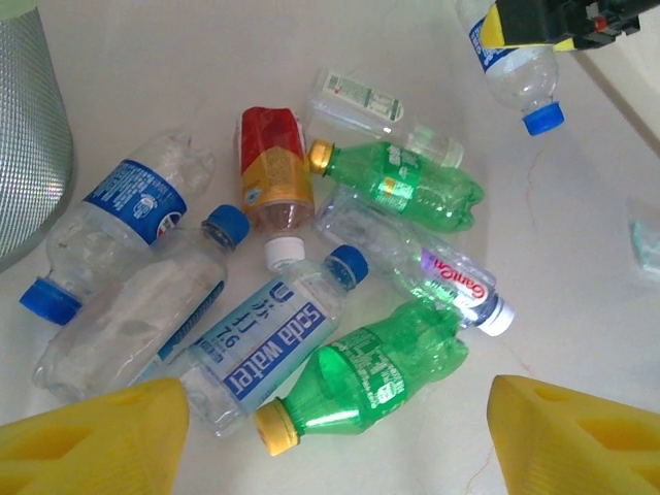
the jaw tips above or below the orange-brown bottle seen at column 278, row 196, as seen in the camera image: Below
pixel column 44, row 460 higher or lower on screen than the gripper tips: Lower
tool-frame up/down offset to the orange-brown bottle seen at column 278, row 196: 2.5 centimetres down
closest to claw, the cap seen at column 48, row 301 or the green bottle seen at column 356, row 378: The green bottle
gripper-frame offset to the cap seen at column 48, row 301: 17.3 centimetres left; 6.3 centimetres down; 13.5 centimetres forward
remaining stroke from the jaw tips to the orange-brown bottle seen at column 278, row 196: 22.0 centimetres
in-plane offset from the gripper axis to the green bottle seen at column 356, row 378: 1.4 centimetres right; 11.3 centimetres down
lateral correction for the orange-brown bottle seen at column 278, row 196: Left
